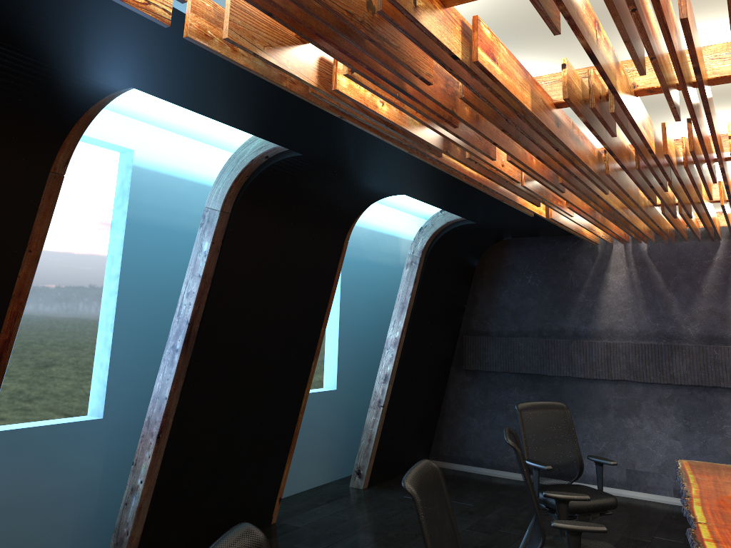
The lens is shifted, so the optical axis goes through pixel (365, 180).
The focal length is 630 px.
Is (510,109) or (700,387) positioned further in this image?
(700,387)

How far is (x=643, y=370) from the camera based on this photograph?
24.2ft

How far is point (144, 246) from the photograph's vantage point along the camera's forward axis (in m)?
5.51

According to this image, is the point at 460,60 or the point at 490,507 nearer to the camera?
the point at 460,60

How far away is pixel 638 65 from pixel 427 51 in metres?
0.86

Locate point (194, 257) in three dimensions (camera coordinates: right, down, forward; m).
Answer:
(-1.29, 0.58, 4.74)

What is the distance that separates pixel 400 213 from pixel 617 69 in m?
6.81

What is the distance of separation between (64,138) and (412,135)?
1.96 metres

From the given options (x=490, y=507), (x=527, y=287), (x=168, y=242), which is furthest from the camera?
(x=527, y=287)

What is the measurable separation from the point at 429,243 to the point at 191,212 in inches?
113

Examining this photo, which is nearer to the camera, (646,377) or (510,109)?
(510,109)

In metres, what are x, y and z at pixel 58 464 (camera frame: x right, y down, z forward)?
(-2.29, 2.12, 4.67)

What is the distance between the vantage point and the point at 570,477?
5.37m

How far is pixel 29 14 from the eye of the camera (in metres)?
2.54

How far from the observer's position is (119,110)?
17.5ft

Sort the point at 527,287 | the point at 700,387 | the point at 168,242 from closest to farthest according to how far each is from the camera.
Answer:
the point at 168,242
the point at 700,387
the point at 527,287

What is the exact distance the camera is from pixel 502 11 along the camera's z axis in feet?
11.3

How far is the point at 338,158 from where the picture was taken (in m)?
4.60

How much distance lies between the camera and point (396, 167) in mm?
4798

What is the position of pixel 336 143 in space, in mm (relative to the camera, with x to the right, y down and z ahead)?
(-195, -245, 4218)

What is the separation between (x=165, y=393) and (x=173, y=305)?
1.23 meters

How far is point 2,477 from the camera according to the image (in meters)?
4.33

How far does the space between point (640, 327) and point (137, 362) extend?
5.69 metres
